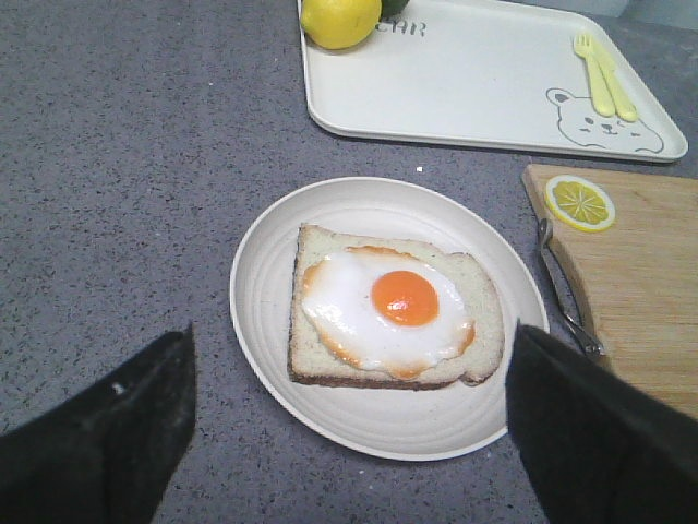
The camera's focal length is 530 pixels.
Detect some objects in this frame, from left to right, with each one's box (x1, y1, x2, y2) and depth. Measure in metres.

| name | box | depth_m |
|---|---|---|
| white plate | [230, 177, 549, 461] | 0.304 |
| bread slice | [288, 224, 504, 390] | 0.295 |
| white tray | [301, 0, 688, 162] | 0.551 |
| fried egg | [302, 246, 474, 380] | 0.316 |
| wooden cutting board | [522, 165, 698, 418] | 0.388 |
| metal spoon | [538, 218, 606, 357] | 0.351 |
| lemon slice | [544, 175, 615, 233] | 0.427 |
| yellow fork | [574, 33, 615, 117] | 0.549 |
| yellow knife | [590, 37, 638, 122] | 0.554 |

